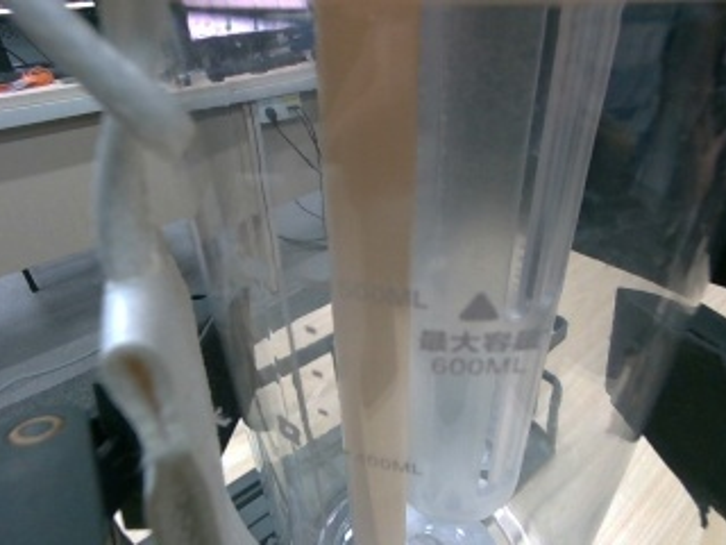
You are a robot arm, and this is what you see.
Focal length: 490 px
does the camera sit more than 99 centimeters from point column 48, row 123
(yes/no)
Yes.
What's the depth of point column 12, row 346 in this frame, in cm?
Approximately 163.5 centimeters.
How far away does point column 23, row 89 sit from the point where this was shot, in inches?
Approximately 49.7 inches.
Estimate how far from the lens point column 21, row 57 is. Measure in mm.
Approximately 1591 millimeters.
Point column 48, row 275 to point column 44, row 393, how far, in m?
Approximately 0.784 meters.
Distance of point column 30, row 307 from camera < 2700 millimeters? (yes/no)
Yes.
